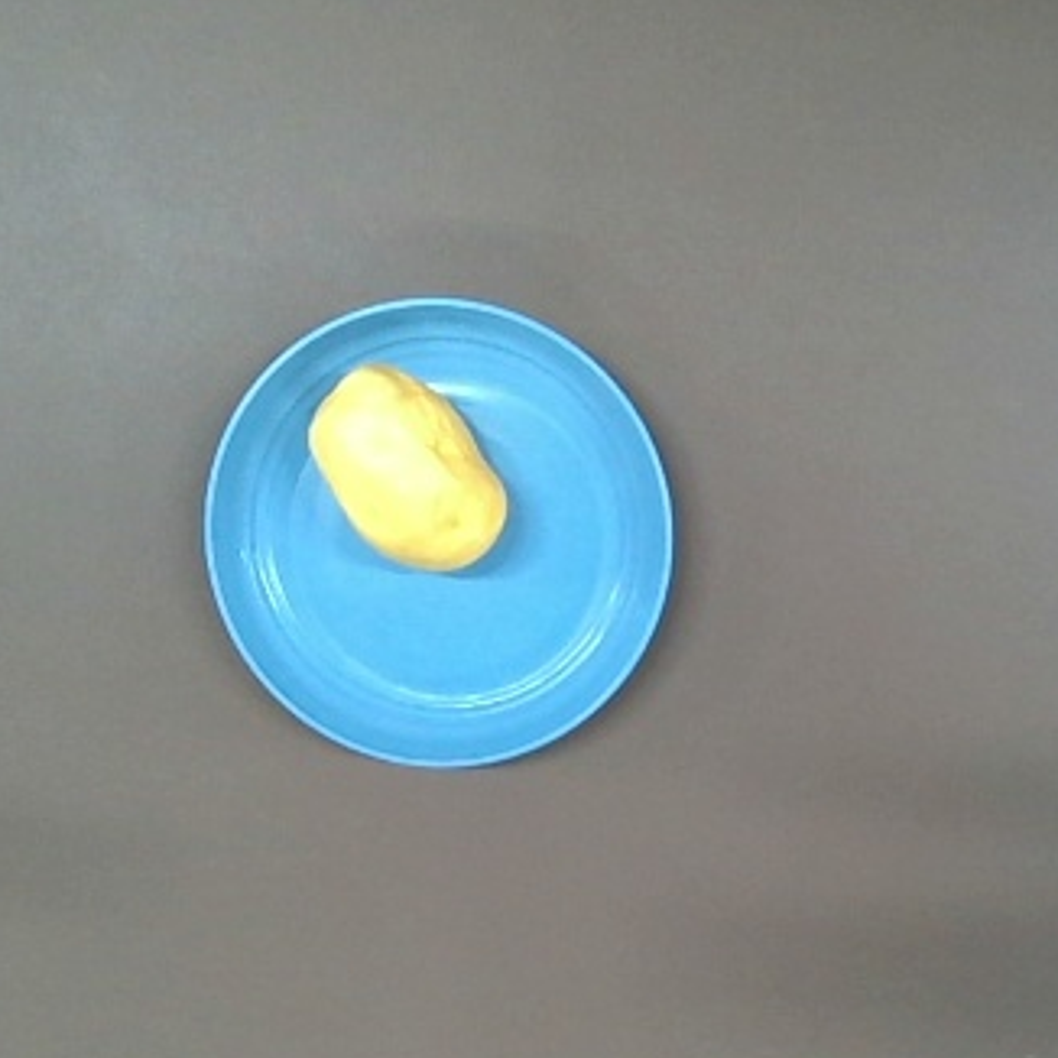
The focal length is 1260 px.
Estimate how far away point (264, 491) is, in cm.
54.3
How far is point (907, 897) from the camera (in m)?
0.592
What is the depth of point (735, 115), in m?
0.528
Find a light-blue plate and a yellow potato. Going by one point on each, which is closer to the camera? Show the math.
Light-blue plate: at (481, 663), depth: about 56.1 cm
Yellow potato: at (407, 475), depth: about 50.4 cm
Comparison: 50.4 < 56.1
Answer: yellow potato
